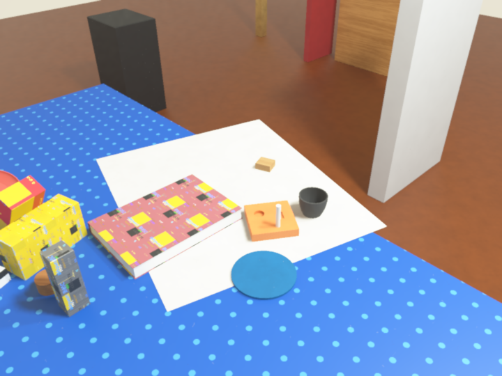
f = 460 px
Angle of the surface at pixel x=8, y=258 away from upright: 0 deg
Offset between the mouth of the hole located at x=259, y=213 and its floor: 6 mm
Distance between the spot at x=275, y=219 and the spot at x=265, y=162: 189 mm
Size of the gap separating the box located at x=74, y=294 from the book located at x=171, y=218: 72 mm
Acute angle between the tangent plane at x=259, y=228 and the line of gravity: 90 deg
